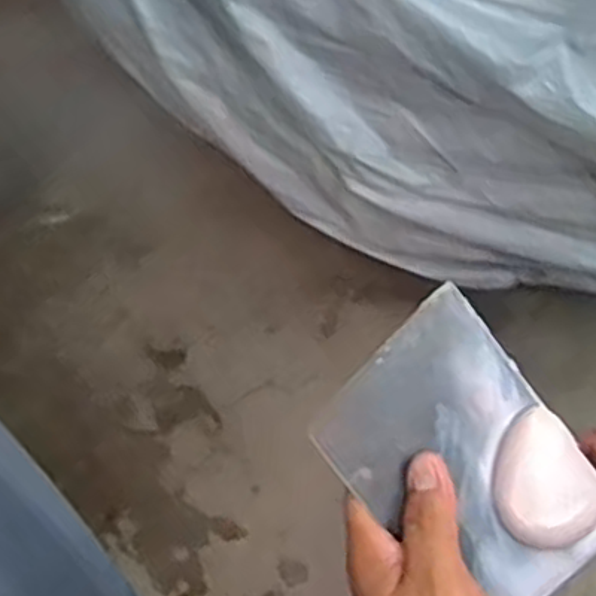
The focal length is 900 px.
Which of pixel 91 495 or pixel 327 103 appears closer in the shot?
pixel 327 103

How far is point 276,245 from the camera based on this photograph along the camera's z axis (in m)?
1.748

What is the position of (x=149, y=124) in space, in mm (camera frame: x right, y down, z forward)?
(-308, -360, 1886)

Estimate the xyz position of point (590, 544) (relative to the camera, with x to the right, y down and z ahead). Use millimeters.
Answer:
(137, 115, 420)

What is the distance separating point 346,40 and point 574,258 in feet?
1.462

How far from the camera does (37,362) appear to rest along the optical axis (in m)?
1.704

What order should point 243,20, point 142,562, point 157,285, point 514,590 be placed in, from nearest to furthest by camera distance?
point 514,590 < point 243,20 < point 142,562 < point 157,285

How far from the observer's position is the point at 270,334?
168.9 centimetres

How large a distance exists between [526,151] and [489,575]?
76.8 cm

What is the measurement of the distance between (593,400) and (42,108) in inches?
50.24

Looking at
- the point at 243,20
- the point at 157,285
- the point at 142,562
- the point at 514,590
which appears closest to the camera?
the point at 514,590

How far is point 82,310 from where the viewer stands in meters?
1.745

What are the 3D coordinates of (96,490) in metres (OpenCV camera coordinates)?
(-0.363, 0.348, 1.624)

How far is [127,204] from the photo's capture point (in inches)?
72.08

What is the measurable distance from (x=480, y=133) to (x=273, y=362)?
705mm

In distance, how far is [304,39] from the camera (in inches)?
44.81

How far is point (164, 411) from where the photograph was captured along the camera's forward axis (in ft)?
5.476

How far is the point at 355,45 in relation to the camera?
1.119 m

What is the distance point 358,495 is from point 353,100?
33.45 inches

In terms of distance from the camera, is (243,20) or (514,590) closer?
(514,590)

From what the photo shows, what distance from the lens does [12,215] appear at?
6.145 feet

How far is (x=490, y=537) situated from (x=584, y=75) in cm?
69.2

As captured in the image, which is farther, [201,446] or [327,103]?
[201,446]
